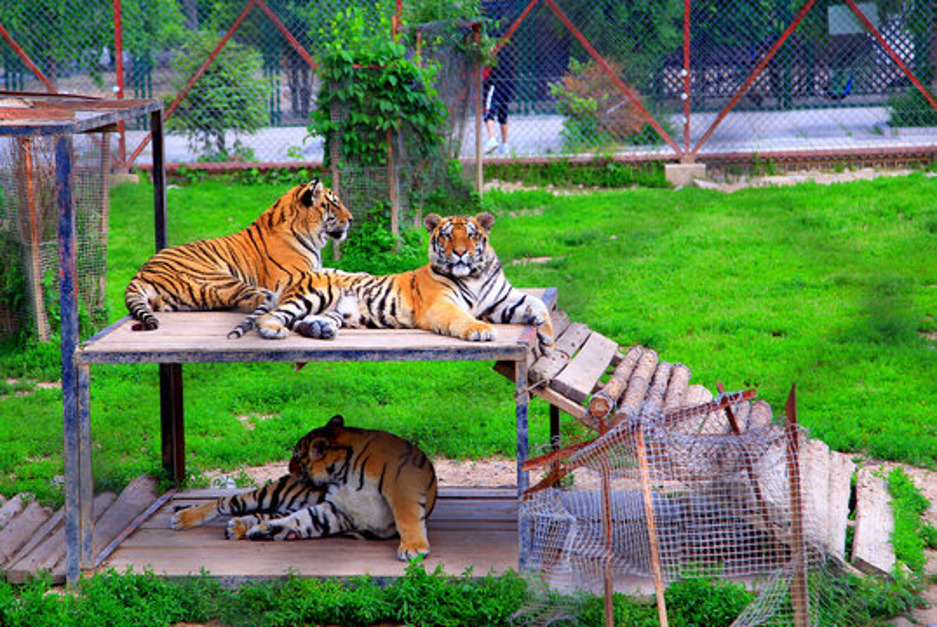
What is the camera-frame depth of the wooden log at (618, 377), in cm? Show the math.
Edge pixels: (641, 347), (592, 416)
Physical size parallel to the image plane ≈ 40.1 cm
Apparent size = sqrt((641 - 592)^2 + (416 - 347)^2) = 85 px
Focal length ≈ 2180 px
Depth = focal length * physical size / apparent size = 2180 * 40.1 / 85 = 1028.4 cm
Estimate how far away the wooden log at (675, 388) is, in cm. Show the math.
Edge pixels: (682, 364), (671, 408)
Physical size parallel to the image plane ≈ 23.5 cm
Apparent size = sqrt((682 - 671)^2 + (408 - 364)^2) = 45 px
Depth = focal length * physical size / apparent size = 2180 * 23.5 / 45 = 1138.4 cm
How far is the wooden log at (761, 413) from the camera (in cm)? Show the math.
Edge pixels: (759, 400), (759, 428)
Physical size parallel to the image plane ≈ 14.4 cm
Apparent size = 428 - 400 = 28 px
Depth = focal length * physical size / apparent size = 2180 * 14.4 / 28 = 1121.1 cm
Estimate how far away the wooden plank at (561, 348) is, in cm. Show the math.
Edge pixels: (586, 325), (533, 381)
Physical size parallel to the image plane ≈ 36.0 cm
Apparent size = sqrt((586 - 533)^2 + (381 - 325)^2) = 77 px
Depth = focal length * physical size / apparent size = 2180 * 36.0 / 77 = 1019.2 cm
